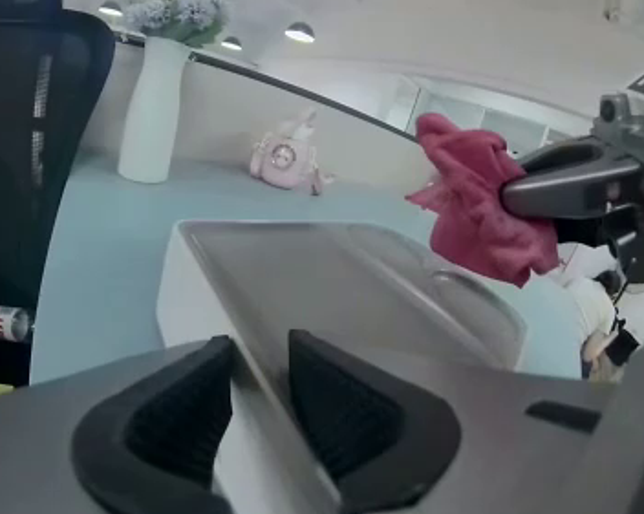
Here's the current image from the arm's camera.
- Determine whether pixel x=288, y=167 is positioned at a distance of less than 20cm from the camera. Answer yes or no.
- No.
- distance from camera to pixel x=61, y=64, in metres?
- I'd say 0.216m.
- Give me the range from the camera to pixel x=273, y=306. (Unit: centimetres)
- 14.6cm, roughly.
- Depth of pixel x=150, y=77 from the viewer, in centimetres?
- Pixel x=150, y=77 sits about 30.7cm away.
